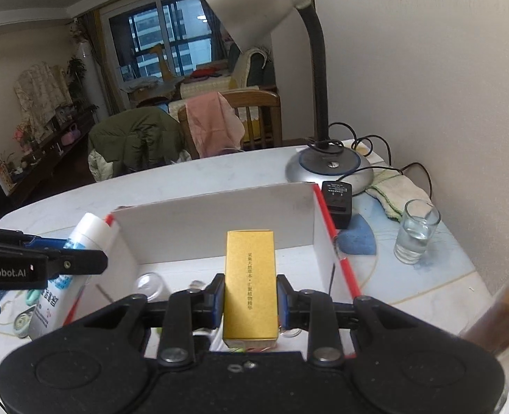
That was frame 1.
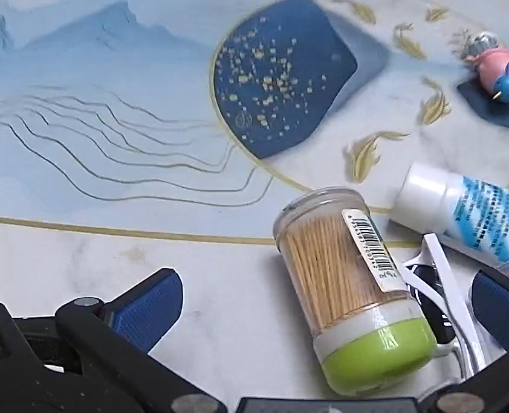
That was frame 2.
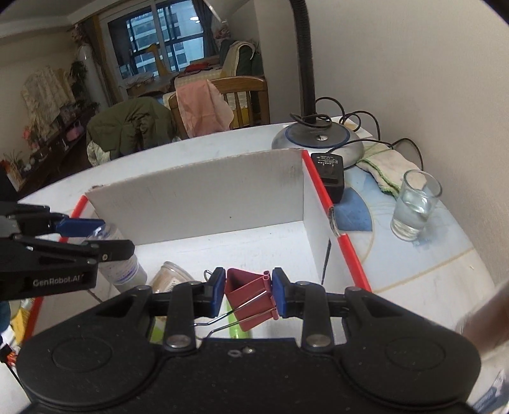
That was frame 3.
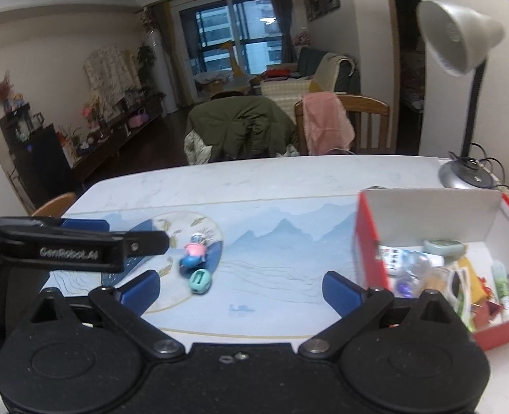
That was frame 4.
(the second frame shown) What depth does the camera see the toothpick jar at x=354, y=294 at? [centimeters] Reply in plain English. The camera is 16.4 centimeters from the toothpick jar at x=354, y=294.
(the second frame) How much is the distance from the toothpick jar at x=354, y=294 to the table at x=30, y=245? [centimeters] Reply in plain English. About 17.8 centimeters apart.
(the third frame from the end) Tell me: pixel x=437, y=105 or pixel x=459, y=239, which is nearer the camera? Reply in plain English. Pixel x=459, y=239.
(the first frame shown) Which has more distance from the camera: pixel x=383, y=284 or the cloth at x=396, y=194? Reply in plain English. It would be the cloth at x=396, y=194.
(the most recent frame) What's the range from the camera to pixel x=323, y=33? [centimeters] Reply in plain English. It's roughly 261.9 centimeters from the lens.
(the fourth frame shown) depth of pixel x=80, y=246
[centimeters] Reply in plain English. 11.6 centimeters, roughly.
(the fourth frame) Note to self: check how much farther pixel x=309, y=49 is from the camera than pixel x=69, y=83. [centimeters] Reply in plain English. Roughly 101.8 centimeters.
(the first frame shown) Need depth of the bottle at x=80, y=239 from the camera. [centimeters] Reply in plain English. Approximately 16.5 centimeters.
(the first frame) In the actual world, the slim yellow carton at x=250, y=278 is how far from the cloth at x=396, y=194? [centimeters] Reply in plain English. Looks like 39.6 centimeters.
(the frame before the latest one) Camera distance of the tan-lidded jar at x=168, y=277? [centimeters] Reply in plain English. 23.0 centimeters or so.
